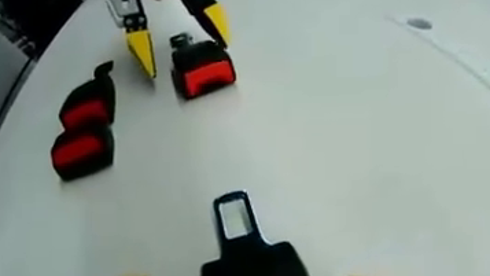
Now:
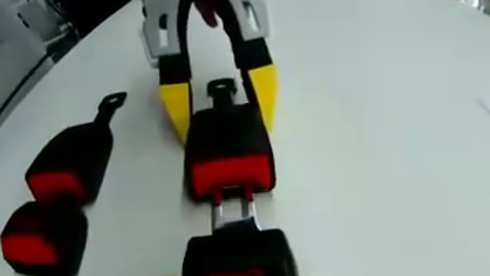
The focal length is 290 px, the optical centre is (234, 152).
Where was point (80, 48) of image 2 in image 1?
[53, 46]
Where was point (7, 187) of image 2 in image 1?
[32, 144]
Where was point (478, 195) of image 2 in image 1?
[383, 66]
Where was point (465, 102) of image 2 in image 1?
[375, 16]
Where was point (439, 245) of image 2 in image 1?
[354, 92]
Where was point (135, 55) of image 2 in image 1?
[107, 37]
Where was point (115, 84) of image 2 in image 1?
[99, 58]
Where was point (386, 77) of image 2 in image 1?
[307, 11]
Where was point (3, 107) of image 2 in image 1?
[1, 104]
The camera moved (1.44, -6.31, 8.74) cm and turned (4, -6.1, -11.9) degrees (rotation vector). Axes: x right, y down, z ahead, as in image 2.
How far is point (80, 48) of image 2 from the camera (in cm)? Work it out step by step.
In image 1: (53, 46)
Lens distortion: too large to triangulate
Depth ≈ 47.9 cm
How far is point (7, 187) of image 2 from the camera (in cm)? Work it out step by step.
In image 1: (32, 144)
Lens distortion: too large to triangulate
Depth ≈ 19.9 cm
